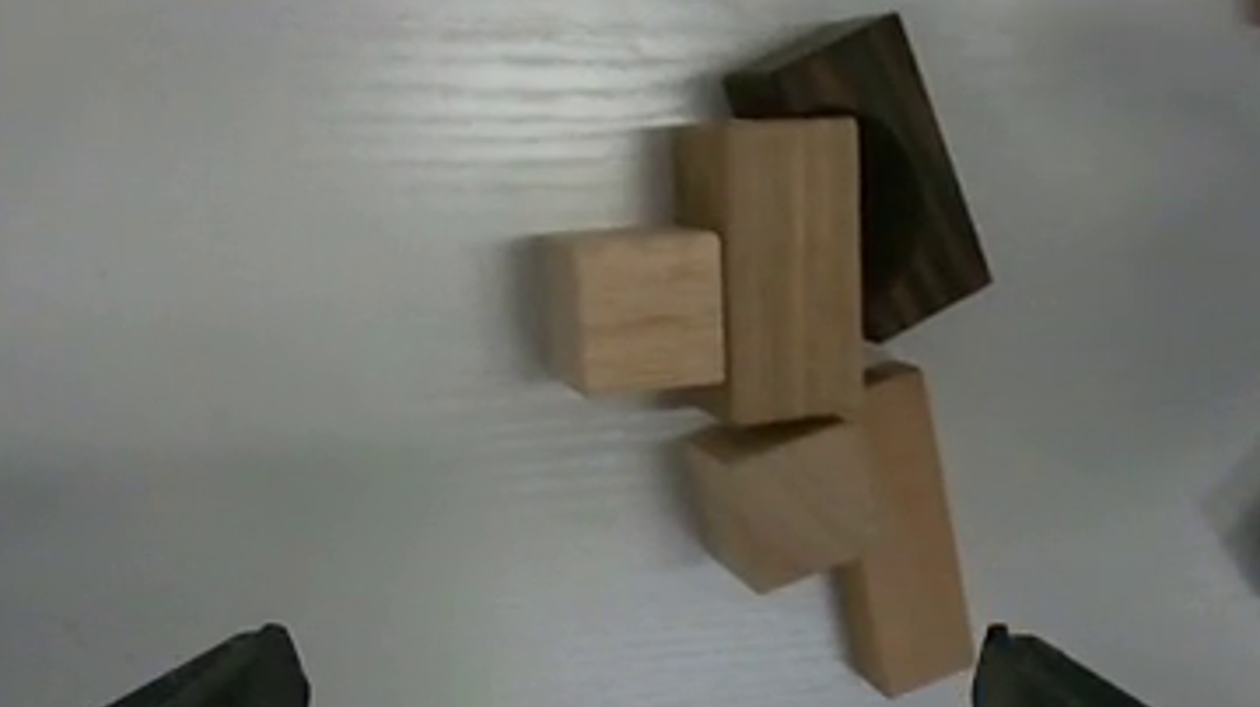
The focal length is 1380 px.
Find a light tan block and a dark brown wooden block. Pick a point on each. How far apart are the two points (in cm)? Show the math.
Light tan block: at (768, 187), depth ≈ 26.5 cm
Dark brown wooden block: at (855, 71), depth ≈ 26.5 cm
Difference in the image plane ≈ 2.8 cm
Depth difference = 26.5 - 26.5 = 0.0 cm
Total distance = sqrt(difference in the image plane^2 + depth difference^2) = sqrt(2.8^2 + 0.0^2) = 2.8 cm
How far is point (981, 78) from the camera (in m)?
0.306
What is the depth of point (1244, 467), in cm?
35.5
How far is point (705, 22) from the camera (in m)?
0.283
